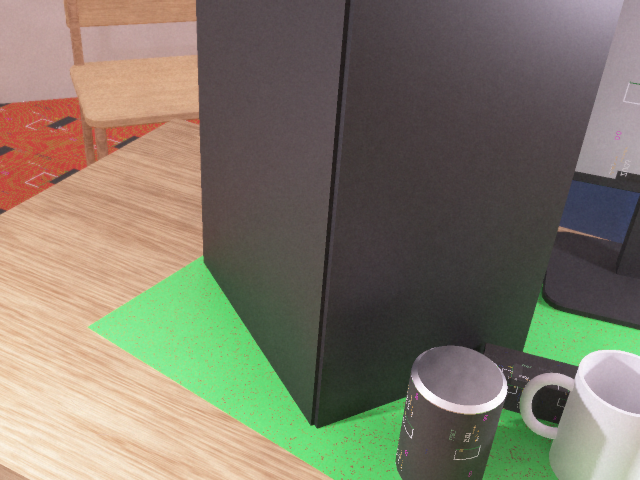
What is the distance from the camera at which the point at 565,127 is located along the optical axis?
1.943 ft

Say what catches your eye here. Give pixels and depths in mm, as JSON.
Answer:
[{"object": "can", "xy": [450, 415], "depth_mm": 530}]

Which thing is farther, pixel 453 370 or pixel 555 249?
pixel 555 249

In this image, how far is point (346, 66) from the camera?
46.5cm

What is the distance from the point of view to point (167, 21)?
2115 millimetres

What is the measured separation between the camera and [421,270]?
0.599 metres

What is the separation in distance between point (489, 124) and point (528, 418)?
0.845ft

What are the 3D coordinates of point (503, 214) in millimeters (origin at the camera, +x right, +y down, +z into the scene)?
(156, -22, 612)

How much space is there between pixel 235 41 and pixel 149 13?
5.256 feet

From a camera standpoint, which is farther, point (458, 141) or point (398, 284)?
point (398, 284)

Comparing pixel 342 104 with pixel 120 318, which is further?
pixel 120 318

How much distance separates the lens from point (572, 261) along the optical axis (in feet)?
2.896

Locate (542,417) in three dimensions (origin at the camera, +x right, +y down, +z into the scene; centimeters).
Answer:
(20.7, 16.5, 66.8)

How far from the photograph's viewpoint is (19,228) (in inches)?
34.87

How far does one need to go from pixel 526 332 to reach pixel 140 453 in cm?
38.9

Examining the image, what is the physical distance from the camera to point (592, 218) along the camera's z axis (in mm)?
1185

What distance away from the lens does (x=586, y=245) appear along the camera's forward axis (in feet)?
3.005

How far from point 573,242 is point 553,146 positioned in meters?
0.357
